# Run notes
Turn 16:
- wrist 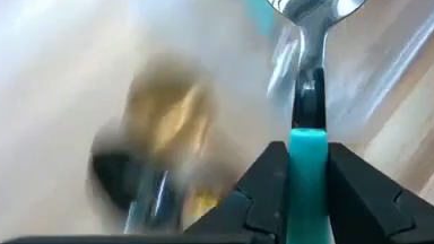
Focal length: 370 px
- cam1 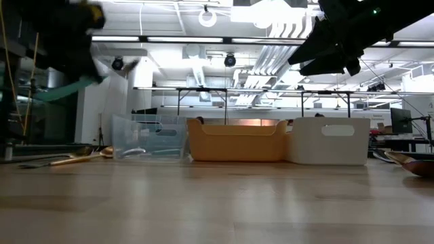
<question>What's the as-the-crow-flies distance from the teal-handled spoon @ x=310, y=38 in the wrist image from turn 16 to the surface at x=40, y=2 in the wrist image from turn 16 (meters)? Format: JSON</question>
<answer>{"estimate_m": 0.265}</answer>
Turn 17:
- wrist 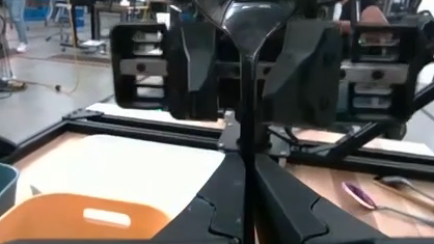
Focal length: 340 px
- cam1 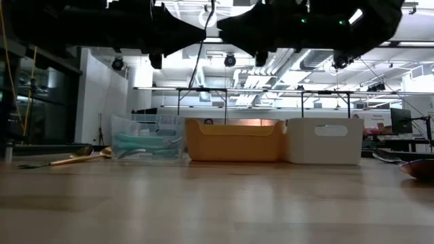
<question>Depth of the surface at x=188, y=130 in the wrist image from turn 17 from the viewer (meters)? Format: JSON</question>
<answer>{"estimate_m": 0.684}</answer>
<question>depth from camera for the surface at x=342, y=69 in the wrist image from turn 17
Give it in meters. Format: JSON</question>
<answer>{"estimate_m": 0.186}</answer>
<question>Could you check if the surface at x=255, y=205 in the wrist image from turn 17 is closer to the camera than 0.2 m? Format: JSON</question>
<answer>{"estimate": true}</answer>
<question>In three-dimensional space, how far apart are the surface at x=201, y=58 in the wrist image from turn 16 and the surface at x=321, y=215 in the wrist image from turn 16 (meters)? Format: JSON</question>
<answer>{"estimate_m": 0.204}</answer>
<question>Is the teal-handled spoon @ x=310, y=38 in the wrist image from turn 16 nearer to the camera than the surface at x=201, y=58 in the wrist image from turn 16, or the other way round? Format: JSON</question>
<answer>{"estimate": "teal-handled spoon @ x=310, y=38 in the wrist image from turn 16"}</answer>
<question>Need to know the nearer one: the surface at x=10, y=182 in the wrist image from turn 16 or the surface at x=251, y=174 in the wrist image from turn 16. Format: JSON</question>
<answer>{"estimate": "surface at x=251, y=174 in the wrist image from turn 16"}</answer>
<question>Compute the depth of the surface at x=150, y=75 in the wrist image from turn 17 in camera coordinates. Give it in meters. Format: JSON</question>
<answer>{"estimate_m": 0.212}</answer>
